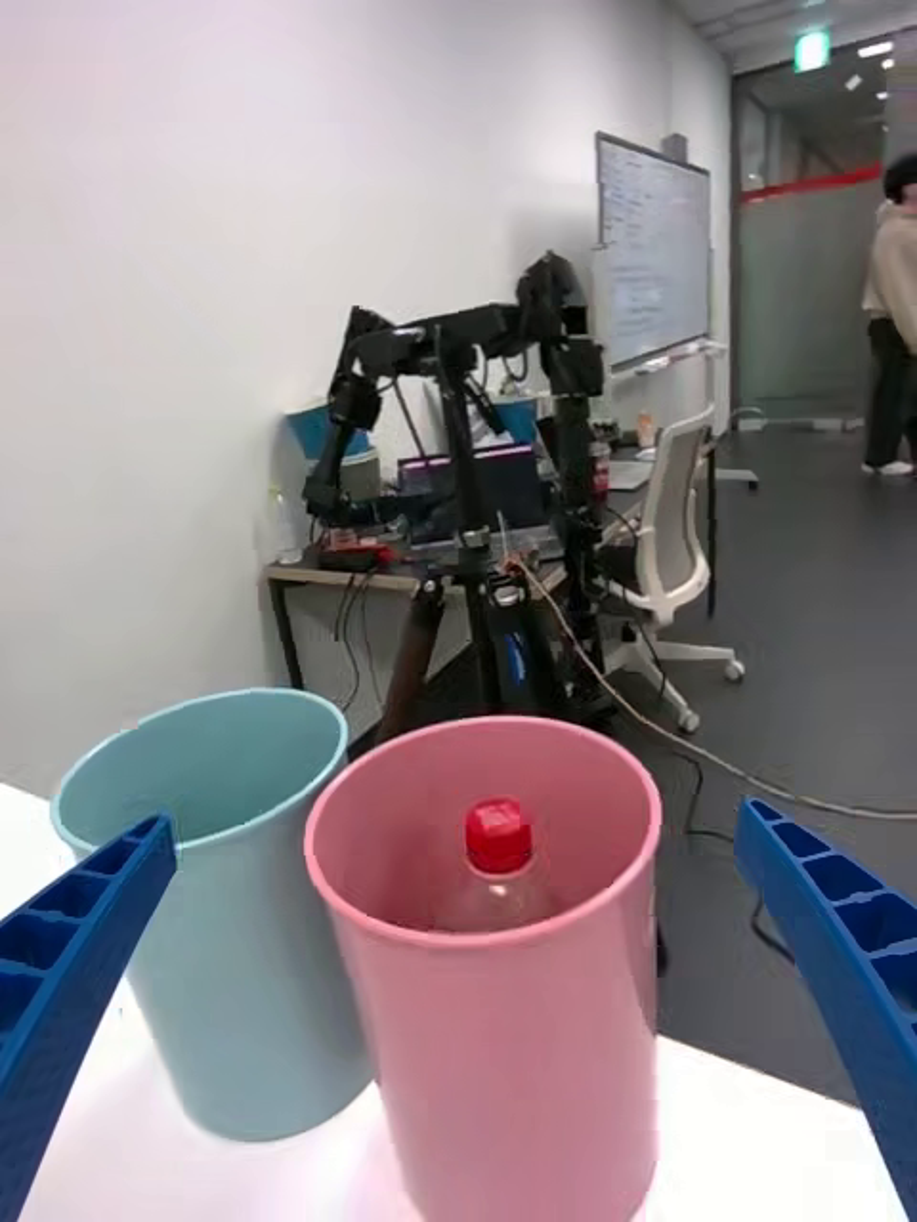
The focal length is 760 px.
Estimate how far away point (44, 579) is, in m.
1.497
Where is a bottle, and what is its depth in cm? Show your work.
Pixel: (285, 545)
Opposite edges: (273, 485), (289, 564)
Span in pixels = √((289 - 273)² + (564 - 485)²) = 81 px
Physical span ≈ 21.4 cm
Distance = focal length · physical span / span in pixels = 760 · 21.4 / 81 = 200.8 cm
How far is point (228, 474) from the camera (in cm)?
186.7
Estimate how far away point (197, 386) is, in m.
1.764
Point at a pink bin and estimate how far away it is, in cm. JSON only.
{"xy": [543, 1072], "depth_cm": 30.7}
